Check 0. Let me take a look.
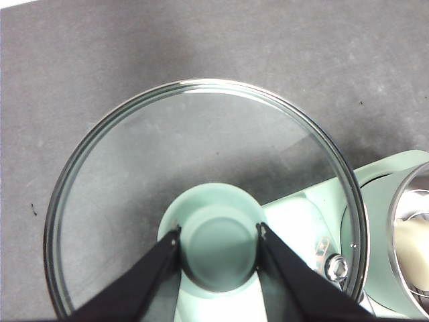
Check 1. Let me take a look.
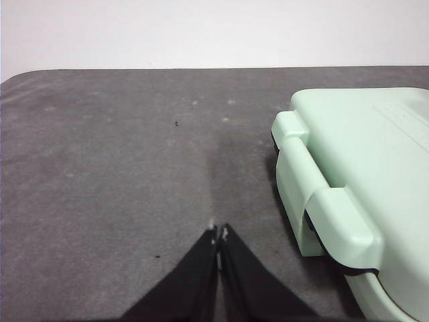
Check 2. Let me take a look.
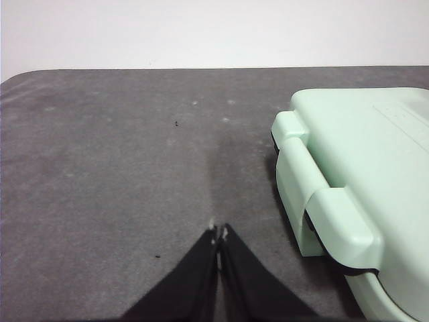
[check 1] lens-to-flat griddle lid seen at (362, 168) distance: 211 mm.
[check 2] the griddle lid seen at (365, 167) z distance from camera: 212 mm.
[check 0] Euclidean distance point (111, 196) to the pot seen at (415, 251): 344 mm.
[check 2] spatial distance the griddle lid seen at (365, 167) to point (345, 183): 19 mm.
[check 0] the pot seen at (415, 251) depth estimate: 306 mm.
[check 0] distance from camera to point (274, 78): 439 mm.
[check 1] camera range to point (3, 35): 608 mm.
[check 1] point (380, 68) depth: 697 mm.
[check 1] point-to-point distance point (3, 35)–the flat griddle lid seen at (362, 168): 711 mm.
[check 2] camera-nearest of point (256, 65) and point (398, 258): Point (398, 258).
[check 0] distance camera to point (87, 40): 421 mm.
